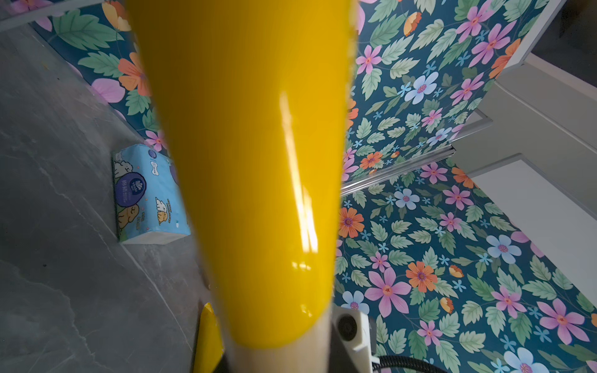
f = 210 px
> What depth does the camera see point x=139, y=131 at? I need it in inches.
17.6 inches, roughly.
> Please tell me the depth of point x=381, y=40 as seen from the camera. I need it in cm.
44.0 centimetres from the camera.
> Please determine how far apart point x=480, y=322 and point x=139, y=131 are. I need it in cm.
Estimated: 99.3 centimetres.
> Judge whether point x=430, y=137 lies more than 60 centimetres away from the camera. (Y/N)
Y.
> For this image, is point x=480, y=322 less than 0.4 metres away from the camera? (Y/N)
N.
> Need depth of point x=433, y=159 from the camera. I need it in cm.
Looks like 85.2 centimetres.
